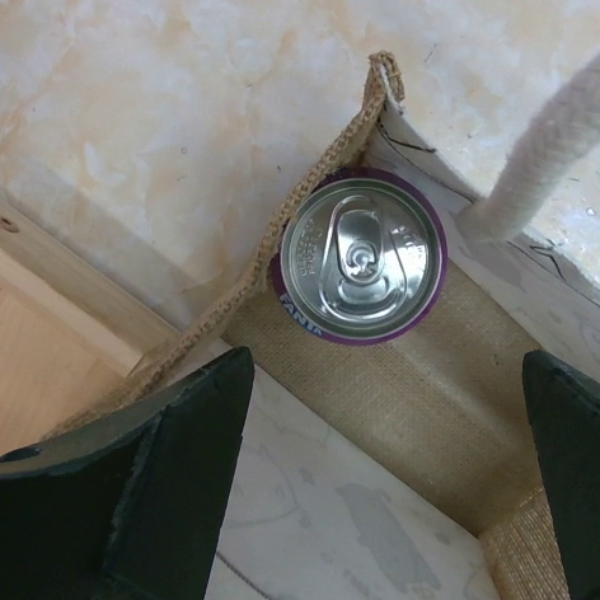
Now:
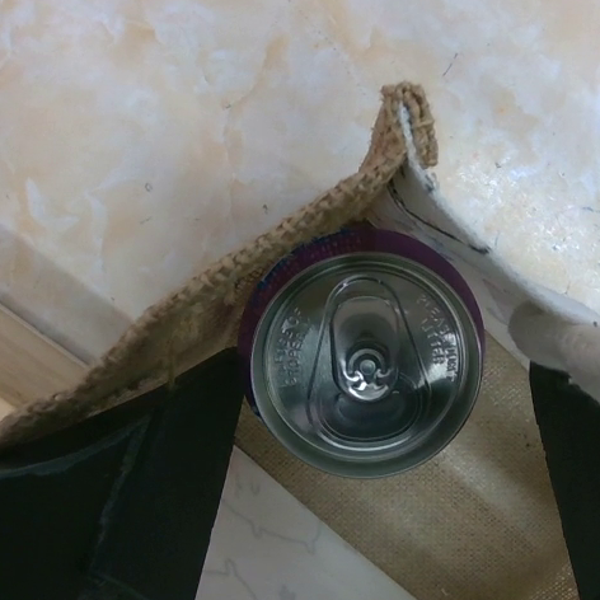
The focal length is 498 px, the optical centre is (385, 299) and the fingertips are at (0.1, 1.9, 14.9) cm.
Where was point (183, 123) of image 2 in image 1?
[213, 99]
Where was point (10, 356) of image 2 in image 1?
[78, 280]
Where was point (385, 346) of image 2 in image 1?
[374, 244]
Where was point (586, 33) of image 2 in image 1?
[542, 28]
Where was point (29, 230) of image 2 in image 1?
[87, 185]
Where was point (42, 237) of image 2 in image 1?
[97, 190]
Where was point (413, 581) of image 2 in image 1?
[405, 472]
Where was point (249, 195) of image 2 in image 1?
[266, 158]
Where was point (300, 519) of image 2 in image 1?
[313, 423]
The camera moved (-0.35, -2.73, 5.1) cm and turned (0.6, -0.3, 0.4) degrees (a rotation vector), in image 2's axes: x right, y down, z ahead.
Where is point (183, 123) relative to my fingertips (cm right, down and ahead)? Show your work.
In image 1: (213, 99)
Lens distortion: small
Without the rotation = (213, 99) rotated by (-0.6, 0.3, -0.4) degrees = (215, 107)
Shift in x = 215 − 183 = 32 px
Pixels from centre = 215 − 385 = -170 px
Depth = (focal length × move right − pixels from centre × move ahead) ÷ shift = (498 × (-0.35) − (-170) × 5.1) ÷ 32 = (-174.3 − (-867)) ÷ 32 = 692.7 ÷ 32 = 21.6 cm
Right of the camera = (x − centre x) × depth ÷ focal length = (183 − 385) × 21.6 ÷ 498 = -8.8 cm
Down from the camera = (y − centre y) × depth ÷ focal length = (123 − 299) × 21.6 ÷ 498 = -7.6 cm
From the fingertips = (right, down, depth) − fingertips = (-8.8, -7.6, 21.6) − (0.1, 1.9, 14.9) = (-8.9, -9.5, 6.7) cm
Is that point where the fingertips would close? no
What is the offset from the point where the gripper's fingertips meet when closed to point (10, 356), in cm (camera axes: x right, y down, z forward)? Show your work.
In image 1: (78, 280)
Lens distortion: small
Without the rotation = (78, 280) rotated by (-0.6, 0.3, -0.4) degrees = (82, 287)
Shift in x = 82 − 10 = 72 px
Pixels from centre = 82 − 385 = -303 px
Depth = (focal length × move right − pixels from centre × move ahead) ÷ shift = (498 × (-0.35) − (-303) × 5.1) ÷ 72 = (-174.3 − (-1545.3)) ÷ 72 = 1371 ÷ 72 = 19.0 cm
Right of the camera ≈ -14.5 cm
Down from the camera ≈ 2.2 cm
From the fingertips = (right, down, depth) − fingertips = (-14.5, 2.2, 19.0) − (0.1, 1.9, 14.9) = (-14.6, 0.3, 4.1) cm
Is that point where the fingertips would close? no
